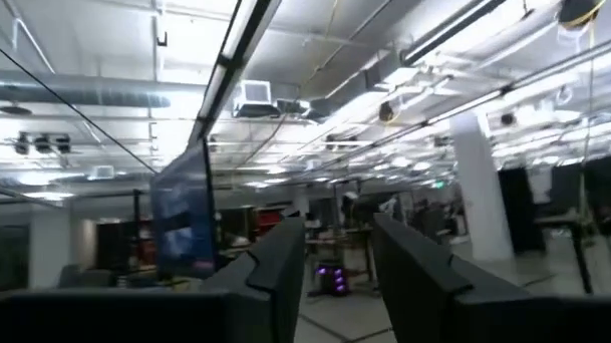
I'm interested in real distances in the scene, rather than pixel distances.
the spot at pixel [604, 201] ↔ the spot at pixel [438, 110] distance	9.7 feet
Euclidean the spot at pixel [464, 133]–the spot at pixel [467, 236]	5.9 feet
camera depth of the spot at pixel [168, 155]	18.1 feet
